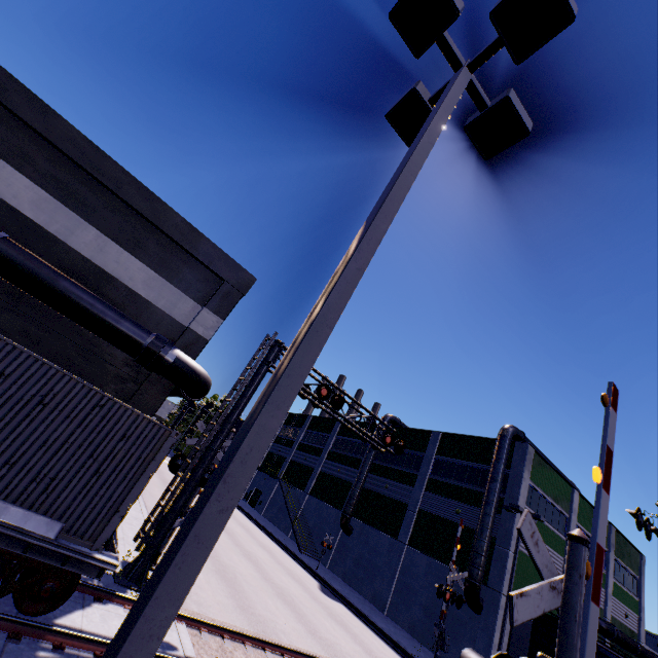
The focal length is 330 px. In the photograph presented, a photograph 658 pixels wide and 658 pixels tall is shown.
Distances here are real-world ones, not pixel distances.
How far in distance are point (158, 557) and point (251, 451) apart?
1318cm

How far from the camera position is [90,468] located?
273 inches

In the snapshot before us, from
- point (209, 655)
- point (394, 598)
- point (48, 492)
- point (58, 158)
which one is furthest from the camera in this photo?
point (394, 598)

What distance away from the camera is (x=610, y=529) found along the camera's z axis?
100 feet

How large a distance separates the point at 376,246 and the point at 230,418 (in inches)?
419

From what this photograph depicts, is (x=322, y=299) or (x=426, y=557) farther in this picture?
(x=426, y=557)

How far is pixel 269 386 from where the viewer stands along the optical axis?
230 cm

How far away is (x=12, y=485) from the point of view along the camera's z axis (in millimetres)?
6223

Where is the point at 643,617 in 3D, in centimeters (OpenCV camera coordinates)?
(3015, 2768, 3158)

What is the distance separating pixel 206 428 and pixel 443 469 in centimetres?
2417

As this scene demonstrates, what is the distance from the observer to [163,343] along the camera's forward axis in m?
11.0

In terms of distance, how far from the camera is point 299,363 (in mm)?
2350

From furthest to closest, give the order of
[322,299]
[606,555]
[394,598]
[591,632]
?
1. [606,555]
2. [394,598]
3. [591,632]
4. [322,299]

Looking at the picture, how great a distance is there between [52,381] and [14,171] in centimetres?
858

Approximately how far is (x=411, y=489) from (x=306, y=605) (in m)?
14.9

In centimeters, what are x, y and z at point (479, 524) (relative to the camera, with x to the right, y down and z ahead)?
(1034, 1344, 2258)

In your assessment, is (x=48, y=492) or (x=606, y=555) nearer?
(x=48, y=492)

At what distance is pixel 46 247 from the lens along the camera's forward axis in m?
10.8

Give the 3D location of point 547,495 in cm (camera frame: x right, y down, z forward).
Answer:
(1702, 1293, 2562)

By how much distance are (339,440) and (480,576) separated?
23071 millimetres

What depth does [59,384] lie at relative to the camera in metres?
6.82

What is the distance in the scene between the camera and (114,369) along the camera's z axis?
11359 mm
